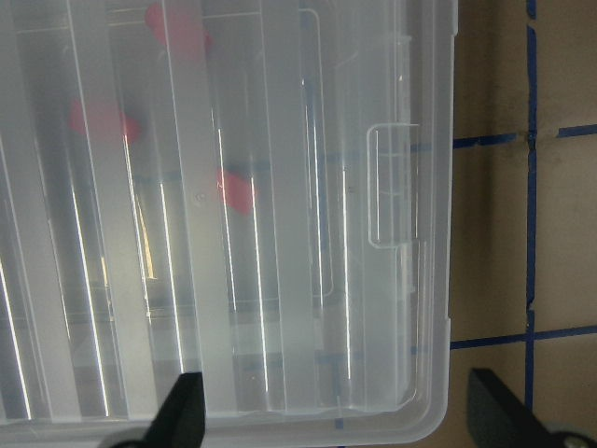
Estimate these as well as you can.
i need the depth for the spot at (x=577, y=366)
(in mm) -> 539mm
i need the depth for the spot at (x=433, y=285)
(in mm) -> 301mm
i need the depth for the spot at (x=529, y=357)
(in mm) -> 536mm
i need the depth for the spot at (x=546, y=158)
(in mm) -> 483mm
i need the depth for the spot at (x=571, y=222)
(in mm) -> 500mm
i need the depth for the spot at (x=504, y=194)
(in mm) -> 491mm
